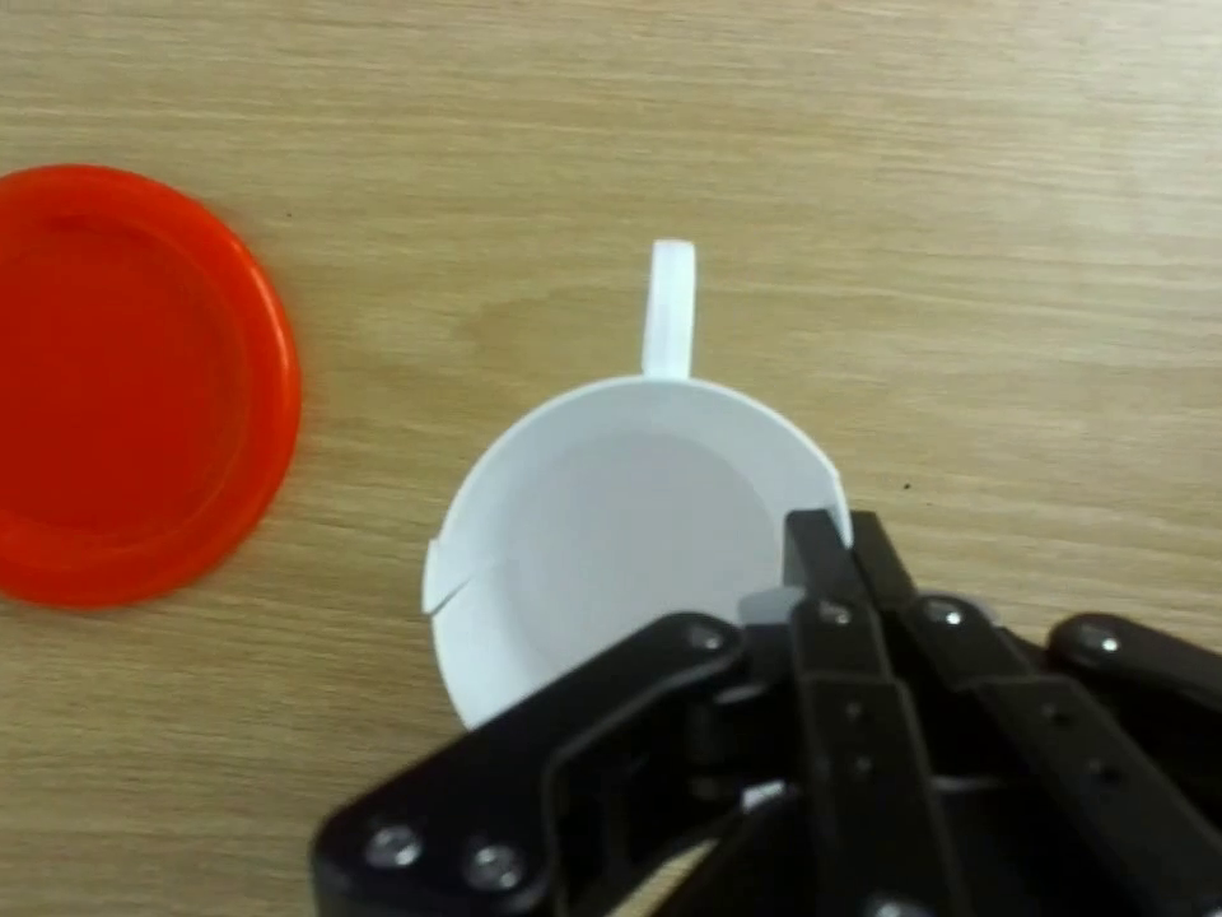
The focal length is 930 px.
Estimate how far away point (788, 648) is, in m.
0.13
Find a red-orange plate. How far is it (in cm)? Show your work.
Position in the image: (88, 382)
Edges: (81, 166), (81, 608)
Size in pixels = 608 - 166 = 442 px
Real size ≈ 13.7 cm
Distance from the camera = focal length * real size / size in pixels = 930 * 13.7 / 442 = 28.8 cm
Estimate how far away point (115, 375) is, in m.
0.29
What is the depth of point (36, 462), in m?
0.29
